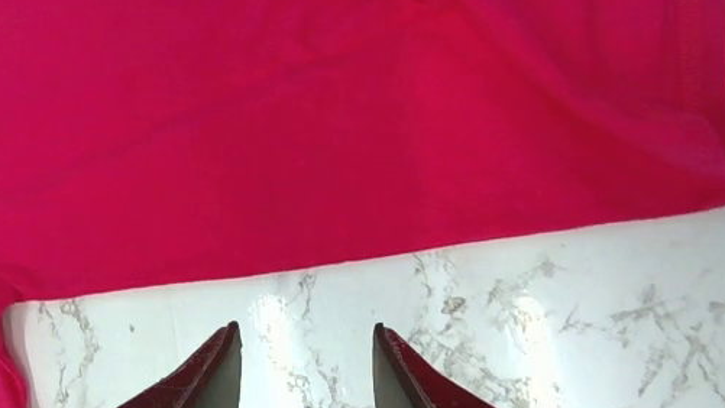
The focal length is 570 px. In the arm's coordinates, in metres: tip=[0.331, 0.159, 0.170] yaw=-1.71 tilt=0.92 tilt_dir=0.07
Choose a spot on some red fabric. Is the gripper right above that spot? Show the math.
Red fabric: at (104, 100)
Going straight down, the gripper lands at: (384, 307)
Gap right in the picture ≈ -0.166 m
Gap up in the picture ≈ 0.123 m
Picture right, in the arm's axes = (cos(yaw), sin(yaw)) = (cos(-1.71), sin(-1.71)) = (-0.139, -0.990)
Picture up, in the arm's axes = (-sin(yaw), cos(yaw)) = (0.990, -0.139)
Move = gap right * picture right + gap up * picture up = -0.166 * (-0.139, -0.990) + 0.123 * (0.990, -0.139) = (0.145, 0.147) m
Target = tip + move = (0.331, 0.159) + (0.145, 0.147) = (0.476, 0.306) m
Length of the move = sqrt(0.145^2 + 0.147^2) = 0.206 m
Lined up (within 0.02 m)? 0.206 >= 0.02, so no
